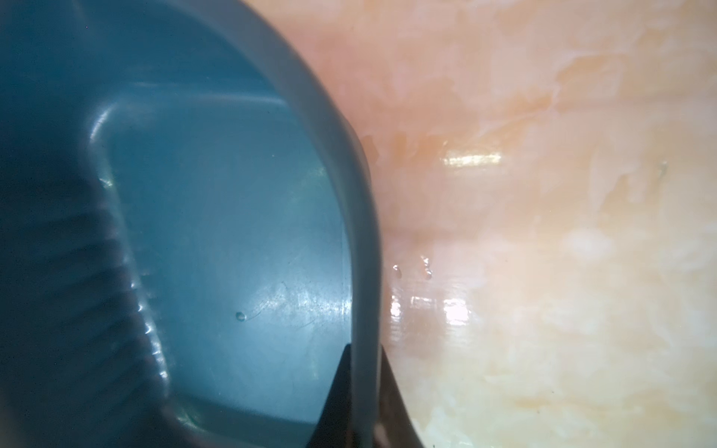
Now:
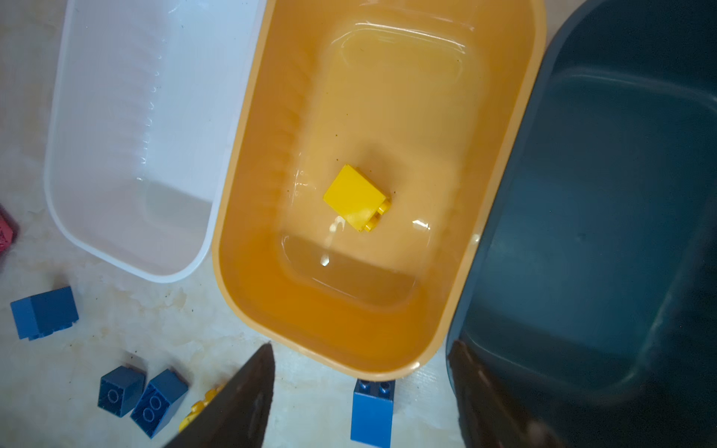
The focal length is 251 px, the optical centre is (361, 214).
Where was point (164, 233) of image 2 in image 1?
out of view
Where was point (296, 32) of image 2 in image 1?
out of view
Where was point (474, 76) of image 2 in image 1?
out of view
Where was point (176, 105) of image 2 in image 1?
out of view
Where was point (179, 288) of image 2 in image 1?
out of view
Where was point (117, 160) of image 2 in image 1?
out of view
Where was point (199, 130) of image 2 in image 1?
out of view
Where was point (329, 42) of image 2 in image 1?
out of view
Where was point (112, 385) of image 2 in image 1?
out of view
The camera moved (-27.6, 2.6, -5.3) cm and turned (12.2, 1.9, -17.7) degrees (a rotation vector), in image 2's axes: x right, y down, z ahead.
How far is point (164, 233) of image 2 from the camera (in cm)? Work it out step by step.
Match in image 1: out of view, so can't triangulate
Depth ≈ 24.6 cm
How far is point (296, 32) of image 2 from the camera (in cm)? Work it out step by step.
Match in image 1: out of view, so can't triangulate
Depth ≈ 18.0 cm
